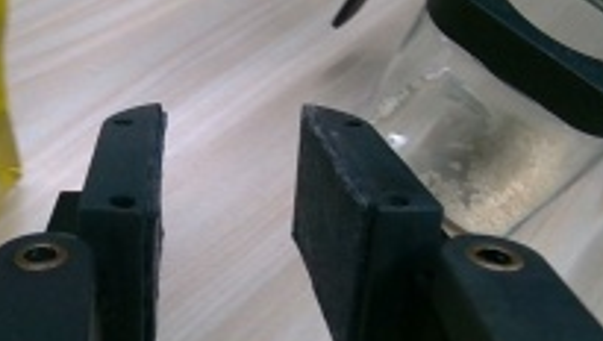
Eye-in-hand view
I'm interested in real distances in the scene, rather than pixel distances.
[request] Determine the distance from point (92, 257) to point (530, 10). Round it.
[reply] 0.18 metres
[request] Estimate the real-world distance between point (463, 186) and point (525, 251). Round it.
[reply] 0.16 metres
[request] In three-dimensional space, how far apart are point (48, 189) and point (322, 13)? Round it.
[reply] 0.16 metres
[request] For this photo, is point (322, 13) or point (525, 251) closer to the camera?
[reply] Point (525, 251)
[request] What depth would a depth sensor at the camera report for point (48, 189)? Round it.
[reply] 0.21 metres
